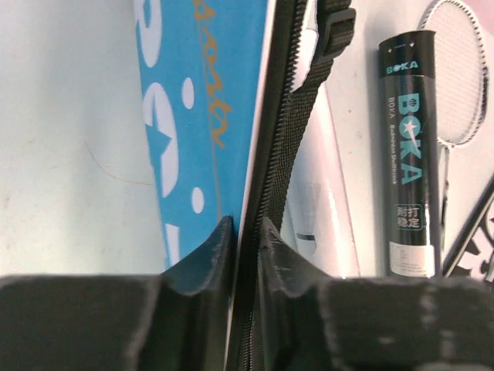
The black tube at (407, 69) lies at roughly thirty-eight centimetres from the camera.
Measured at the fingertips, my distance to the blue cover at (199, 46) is nine centimetres.
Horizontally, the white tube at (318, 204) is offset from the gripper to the right.
